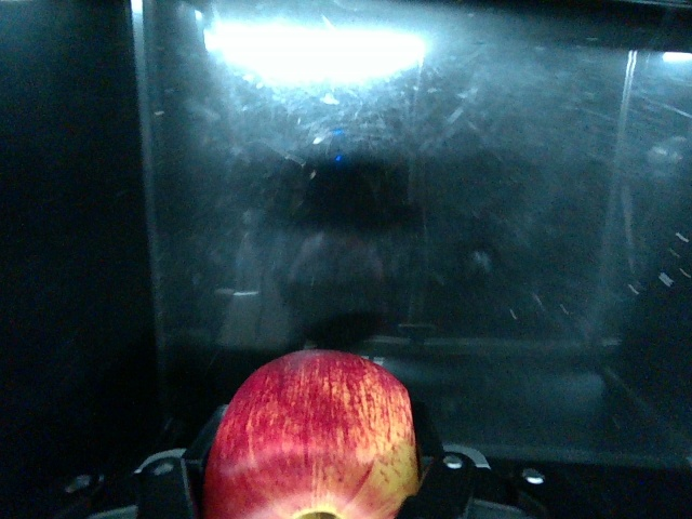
Quick one: the point at (43, 131) nearer the lens than the point at (314, 492)? Answer: No
Quick one: the apple near (311, 427) or the point at (127, 465), which is farther out from the camera? Answer: The point at (127, 465)
Please tell me the depth of the point at (360, 481) as seen from the camera. Answer: 4.2 inches
Depth estimate for the point at (133, 452), please. Answer: 7.5 inches
From the camera, how far is the point at (292, 297)? Answer: 7.8 inches
distance from the apple near (311, 427) to the point at (43, 131)? Answer: 4.6 inches
